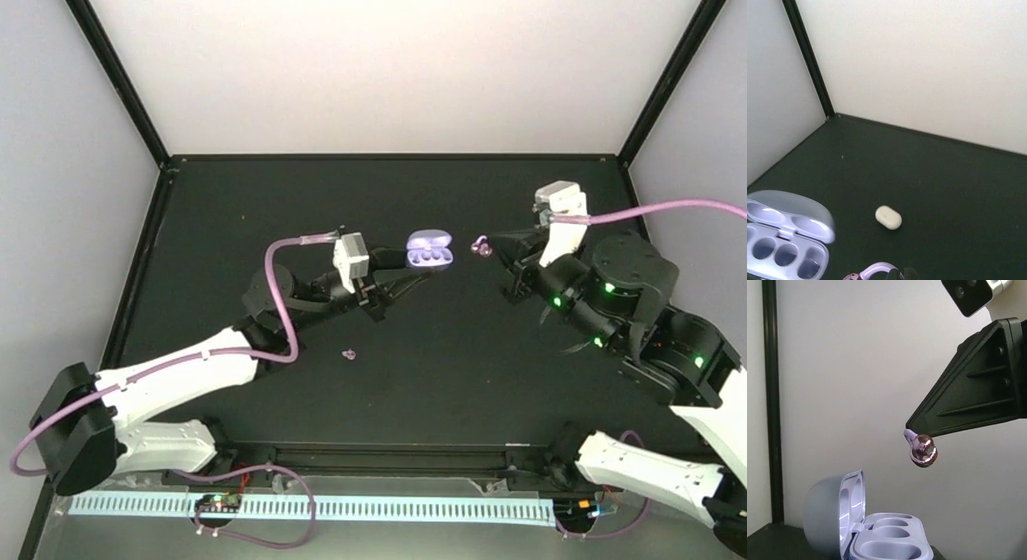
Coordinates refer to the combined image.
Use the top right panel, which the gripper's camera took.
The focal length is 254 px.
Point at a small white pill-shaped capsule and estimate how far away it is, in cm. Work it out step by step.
Position in the image: (888, 217)
Opposite edges: (876, 209), (899, 225)
Size in the image = √((899 - 876)² + (225 - 209)²) = 28 px
Real size ≈ 6.5 cm
Depth = focal length · real size / size in the image = 254 · 6.5 / 28 = 59.0 cm
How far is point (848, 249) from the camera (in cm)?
54.7
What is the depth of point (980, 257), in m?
0.491
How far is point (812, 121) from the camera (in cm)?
99.5
